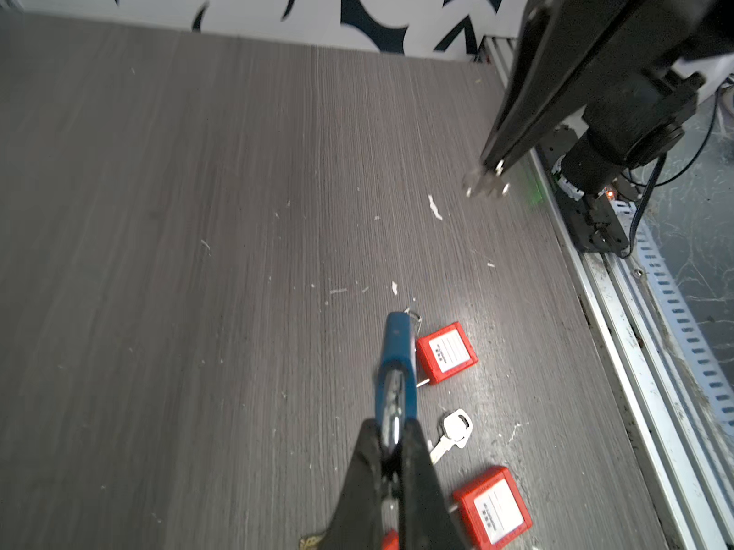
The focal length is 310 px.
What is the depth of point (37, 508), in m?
0.205
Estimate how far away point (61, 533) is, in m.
0.201
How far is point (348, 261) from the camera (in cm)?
32.1
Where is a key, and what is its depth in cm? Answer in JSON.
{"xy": [458, 422], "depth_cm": 26.7}
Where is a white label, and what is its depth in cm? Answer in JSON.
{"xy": [494, 505], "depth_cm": 23.0}
